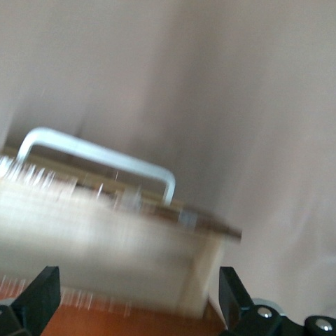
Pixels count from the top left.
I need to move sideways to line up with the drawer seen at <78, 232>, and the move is 0.09 m to the left.
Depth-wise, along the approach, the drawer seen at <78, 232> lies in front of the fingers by 0.17 m.
